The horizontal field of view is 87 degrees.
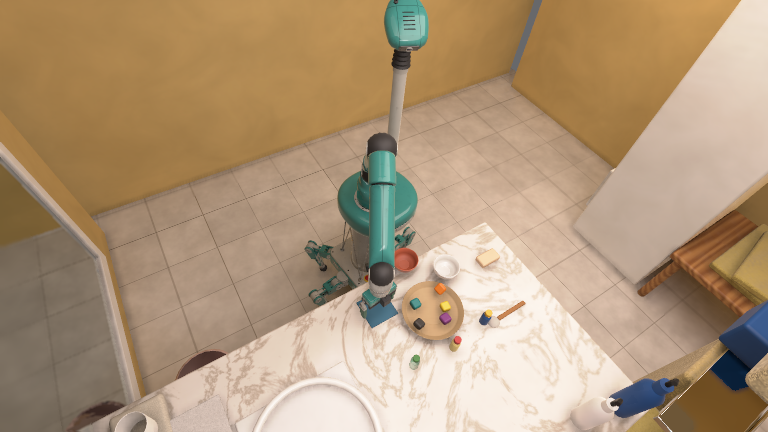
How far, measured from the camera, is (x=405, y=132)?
3377 millimetres

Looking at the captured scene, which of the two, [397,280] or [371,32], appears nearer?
[397,280]

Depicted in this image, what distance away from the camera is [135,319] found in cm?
226.6

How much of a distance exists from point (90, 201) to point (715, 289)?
3.687m

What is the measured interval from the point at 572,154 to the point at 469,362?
2.590 m

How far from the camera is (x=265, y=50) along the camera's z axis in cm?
248.8

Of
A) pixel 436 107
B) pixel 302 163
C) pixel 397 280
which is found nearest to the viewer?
pixel 397 280

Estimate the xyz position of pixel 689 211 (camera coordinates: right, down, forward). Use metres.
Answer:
(1.614, -0.024, 2.128)

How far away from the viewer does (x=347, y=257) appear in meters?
2.278

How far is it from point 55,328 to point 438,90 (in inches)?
126.31

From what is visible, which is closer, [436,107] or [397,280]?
[397,280]

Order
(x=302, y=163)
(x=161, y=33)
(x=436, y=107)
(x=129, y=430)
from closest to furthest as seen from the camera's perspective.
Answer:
(x=129, y=430), (x=161, y=33), (x=302, y=163), (x=436, y=107)

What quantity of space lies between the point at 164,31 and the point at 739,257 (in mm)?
3311

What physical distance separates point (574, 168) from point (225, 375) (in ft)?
9.769

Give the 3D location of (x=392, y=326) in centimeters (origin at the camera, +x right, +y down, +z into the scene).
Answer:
(2.9, 38.2, 139.1)

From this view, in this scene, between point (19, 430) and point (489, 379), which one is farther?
point (489, 379)

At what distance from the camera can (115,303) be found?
1764mm

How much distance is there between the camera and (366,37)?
9.244 ft

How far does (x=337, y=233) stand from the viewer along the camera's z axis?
8.896 ft

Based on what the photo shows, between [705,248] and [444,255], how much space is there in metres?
1.750

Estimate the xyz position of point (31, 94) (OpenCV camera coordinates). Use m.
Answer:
(-1.748, -0.602, 1.997)

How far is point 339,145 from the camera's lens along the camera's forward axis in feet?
10.594

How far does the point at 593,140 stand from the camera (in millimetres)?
3345
